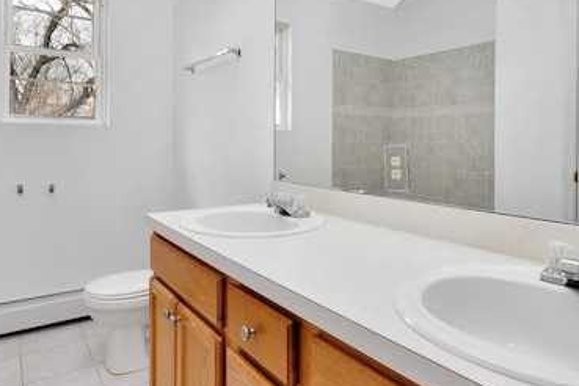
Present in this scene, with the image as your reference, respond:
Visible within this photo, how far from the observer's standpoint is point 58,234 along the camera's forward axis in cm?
256

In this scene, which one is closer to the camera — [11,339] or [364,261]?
[364,261]

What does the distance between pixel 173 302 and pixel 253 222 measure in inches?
17.5

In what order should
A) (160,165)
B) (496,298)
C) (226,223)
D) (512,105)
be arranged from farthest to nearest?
(160,165) → (226,223) → (512,105) → (496,298)

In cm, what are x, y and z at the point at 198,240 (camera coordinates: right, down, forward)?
(-25, 12, 114)

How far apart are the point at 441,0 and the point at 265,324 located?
98 centimetres

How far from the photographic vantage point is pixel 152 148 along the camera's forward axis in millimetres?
2840

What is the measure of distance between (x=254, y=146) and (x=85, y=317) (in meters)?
1.69

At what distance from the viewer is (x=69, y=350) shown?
7.63 feet

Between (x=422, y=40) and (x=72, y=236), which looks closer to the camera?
(x=422, y=40)

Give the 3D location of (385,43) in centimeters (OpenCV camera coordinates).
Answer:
(31, -50, 133)

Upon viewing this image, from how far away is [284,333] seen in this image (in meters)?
0.82

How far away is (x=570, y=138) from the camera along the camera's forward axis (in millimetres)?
925

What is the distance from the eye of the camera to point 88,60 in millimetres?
2628

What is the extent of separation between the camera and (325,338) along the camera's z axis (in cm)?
75

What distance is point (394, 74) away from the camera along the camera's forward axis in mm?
1299

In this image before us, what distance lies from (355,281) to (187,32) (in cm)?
227

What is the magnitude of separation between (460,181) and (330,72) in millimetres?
681

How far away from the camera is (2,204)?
2.36 m

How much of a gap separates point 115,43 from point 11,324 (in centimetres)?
180

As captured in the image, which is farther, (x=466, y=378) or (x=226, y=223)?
(x=226, y=223)

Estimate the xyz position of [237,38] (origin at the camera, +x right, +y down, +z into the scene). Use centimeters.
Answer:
(-27, -80, 204)

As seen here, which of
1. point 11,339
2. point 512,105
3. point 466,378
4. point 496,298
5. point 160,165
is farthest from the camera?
point 160,165
